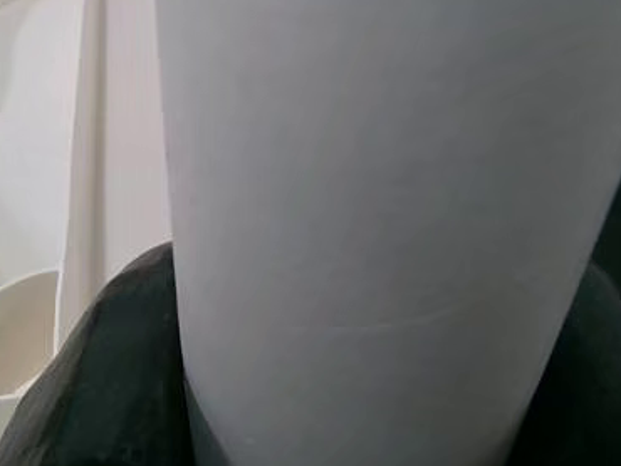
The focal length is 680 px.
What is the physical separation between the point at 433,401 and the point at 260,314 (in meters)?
0.02

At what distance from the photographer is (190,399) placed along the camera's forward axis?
66mm

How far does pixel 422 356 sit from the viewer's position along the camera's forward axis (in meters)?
0.06

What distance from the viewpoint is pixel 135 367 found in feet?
0.20

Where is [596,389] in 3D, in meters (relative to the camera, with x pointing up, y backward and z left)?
(-0.014, -0.062, -0.025)

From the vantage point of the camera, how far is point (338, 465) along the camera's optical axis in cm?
6.0

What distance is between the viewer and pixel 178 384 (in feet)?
0.21

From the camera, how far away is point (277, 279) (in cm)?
5.3

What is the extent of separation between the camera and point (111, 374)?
0.203 ft

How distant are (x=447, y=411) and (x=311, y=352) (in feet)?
0.04

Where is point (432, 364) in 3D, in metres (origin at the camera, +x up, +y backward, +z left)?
(-0.010, -0.055, -0.010)

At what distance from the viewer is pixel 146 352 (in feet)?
0.21

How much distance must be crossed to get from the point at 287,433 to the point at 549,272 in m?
0.03

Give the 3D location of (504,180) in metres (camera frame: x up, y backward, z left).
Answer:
(0.004, -0.050, -0.014)

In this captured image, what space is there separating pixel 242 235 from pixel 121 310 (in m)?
0.02

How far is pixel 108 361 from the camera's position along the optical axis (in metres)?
0.06

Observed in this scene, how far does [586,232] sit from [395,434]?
23mm
